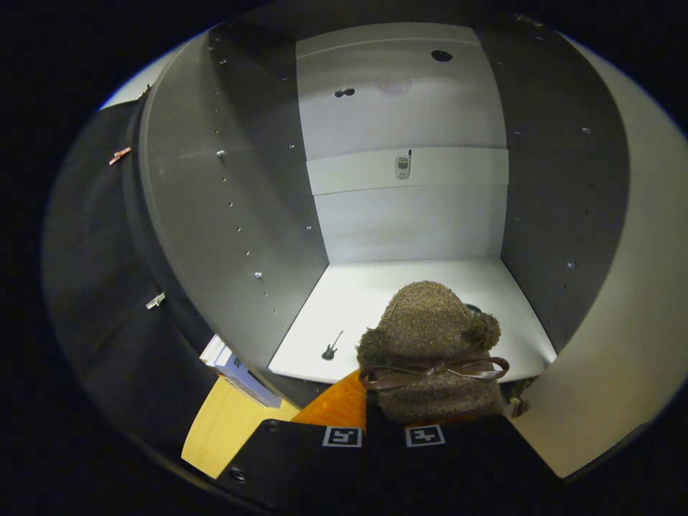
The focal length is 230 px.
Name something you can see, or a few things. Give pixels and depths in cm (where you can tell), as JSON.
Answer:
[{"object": "white back panel", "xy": [408, 216], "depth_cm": 37.9}, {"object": "cabinet door", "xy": [638, 302]}, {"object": "small phone-shaped sticker", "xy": [402, 166], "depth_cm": 33.9}, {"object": "brown fuzzy shoe", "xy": [431, 351]}, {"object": "shoe cabinet", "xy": [236, 216], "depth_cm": 22.9}]

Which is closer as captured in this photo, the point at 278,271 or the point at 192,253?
the point at 192,253

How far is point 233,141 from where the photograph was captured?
0.684 feet

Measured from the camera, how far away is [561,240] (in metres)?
0.165

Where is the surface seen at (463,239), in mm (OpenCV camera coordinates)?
(207, -39, 373)

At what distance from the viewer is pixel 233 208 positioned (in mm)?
225

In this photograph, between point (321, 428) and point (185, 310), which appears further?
point (185, 310)

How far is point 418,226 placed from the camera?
38.4 cm

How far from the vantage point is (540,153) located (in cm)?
17.8

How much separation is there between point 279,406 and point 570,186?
2.446ft

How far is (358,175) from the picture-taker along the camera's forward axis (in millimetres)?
366

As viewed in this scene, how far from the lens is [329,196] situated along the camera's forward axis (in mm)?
397

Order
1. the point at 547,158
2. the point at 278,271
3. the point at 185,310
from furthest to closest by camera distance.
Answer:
the point at 185,310 > the point at 278,271 > the point at 547,158

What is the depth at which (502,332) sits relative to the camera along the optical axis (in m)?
0.212

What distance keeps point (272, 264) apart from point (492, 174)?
363 millimetres

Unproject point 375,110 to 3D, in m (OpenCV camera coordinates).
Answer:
(0.038, -0.276, 0.308)

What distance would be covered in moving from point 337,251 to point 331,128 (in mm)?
259

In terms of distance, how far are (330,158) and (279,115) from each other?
12.3 cm
